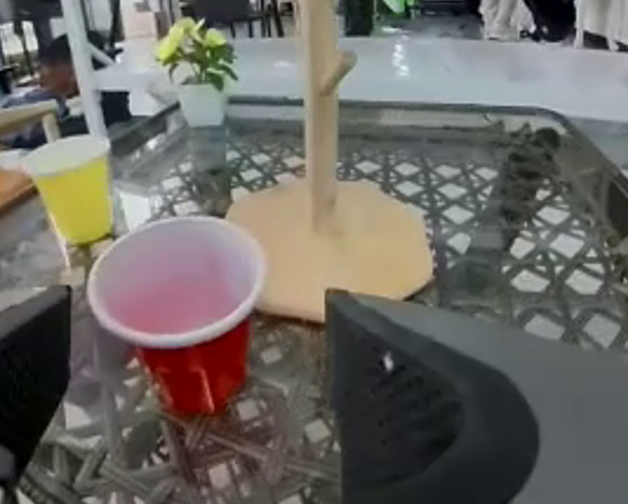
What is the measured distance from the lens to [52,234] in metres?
0.277

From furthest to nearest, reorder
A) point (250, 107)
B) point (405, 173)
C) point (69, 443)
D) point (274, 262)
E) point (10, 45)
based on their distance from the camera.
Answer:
point (10, 45) → point (250, 107) → point (405, 173) → point (274, 262) → point (69, 443)

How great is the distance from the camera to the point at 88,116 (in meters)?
0.861

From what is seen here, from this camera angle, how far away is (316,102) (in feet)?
0.674

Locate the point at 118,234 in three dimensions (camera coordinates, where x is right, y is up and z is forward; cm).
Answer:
(-16.9, 0.7, 28.8)

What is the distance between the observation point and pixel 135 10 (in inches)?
160.91

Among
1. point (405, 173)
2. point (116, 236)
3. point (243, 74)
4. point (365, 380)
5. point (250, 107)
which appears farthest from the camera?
point (243, 74)

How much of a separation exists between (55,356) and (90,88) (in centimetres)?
103.9

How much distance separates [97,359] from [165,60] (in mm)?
376

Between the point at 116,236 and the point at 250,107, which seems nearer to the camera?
the point at 116,236

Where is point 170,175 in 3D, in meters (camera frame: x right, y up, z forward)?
(-0.160, 0.082, 0.379)

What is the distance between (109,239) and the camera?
0.921ft

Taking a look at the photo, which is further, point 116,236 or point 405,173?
point 405,173

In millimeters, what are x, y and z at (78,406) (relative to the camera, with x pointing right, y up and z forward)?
(-119, -95, 175)

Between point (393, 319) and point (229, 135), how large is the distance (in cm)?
44.6

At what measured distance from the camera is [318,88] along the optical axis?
199 millimetres

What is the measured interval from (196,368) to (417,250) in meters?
0.172

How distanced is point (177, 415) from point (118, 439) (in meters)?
0.032

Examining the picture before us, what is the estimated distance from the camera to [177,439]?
173 millimetres

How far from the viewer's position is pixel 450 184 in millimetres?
372

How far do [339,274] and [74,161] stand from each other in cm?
21.9

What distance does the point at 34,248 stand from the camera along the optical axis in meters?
0.260

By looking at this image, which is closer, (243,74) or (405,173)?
(405,173)
